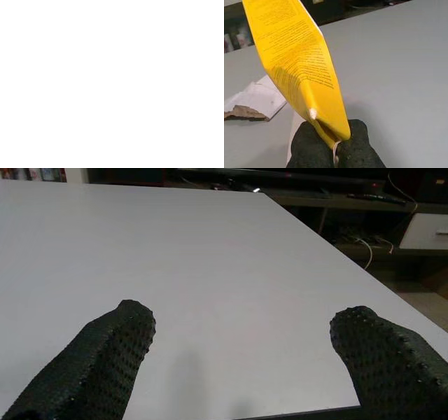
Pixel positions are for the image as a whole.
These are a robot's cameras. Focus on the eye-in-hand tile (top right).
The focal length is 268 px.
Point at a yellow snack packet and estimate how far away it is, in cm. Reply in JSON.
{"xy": [293, 56], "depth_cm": 11.0}
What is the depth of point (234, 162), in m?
0.293
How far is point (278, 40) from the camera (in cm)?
12.4
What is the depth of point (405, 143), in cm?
25.2
